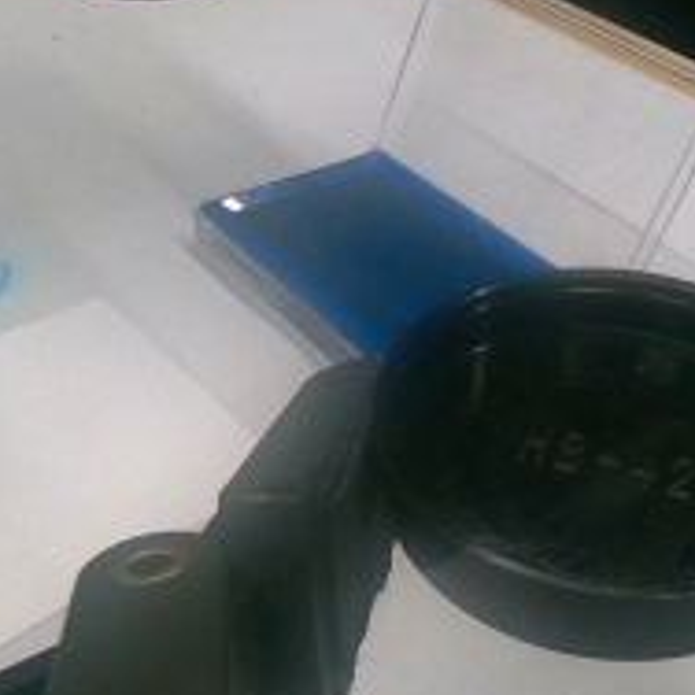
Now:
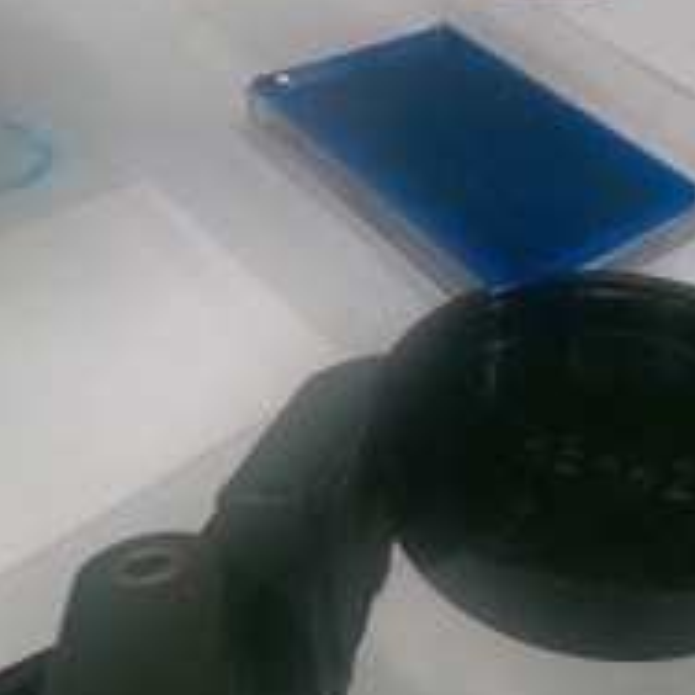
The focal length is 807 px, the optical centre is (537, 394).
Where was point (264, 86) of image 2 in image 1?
[209, 209]
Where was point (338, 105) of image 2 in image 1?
[278, 226]
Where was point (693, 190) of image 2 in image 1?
hidden
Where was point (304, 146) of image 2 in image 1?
[247, 265]
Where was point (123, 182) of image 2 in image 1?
[78, 299]
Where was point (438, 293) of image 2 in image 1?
hidden
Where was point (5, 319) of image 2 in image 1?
out of view
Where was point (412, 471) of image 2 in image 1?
on the gripper
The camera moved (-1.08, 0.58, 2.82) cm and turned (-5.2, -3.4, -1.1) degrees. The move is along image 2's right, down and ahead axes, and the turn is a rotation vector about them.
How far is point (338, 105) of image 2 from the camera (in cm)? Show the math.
Same point in image 1: (278, 226)
Lens distortion: small
Without the rotation = (278, 226) rotated by (5.2, 3.4, 1.1) degrees = (328, 147)
Parallax in y = 147 − 105 = 42 px
Pixels from centre = 147 − 394 = -247 px
Depth = (focal length × move down − pixels from centre × move ahead) ÷ parallax = (807 × 0.58 − (-247) × 2.82) ÷ 42 = (468.06 − (-696.54)) ÷ 42 = 1164.6 ÷ 42 = 27.7 cm
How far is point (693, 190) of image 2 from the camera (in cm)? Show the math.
Same point in image 1: hidden, so can't triangulate
Depth by eye ≈ 25.5 cm
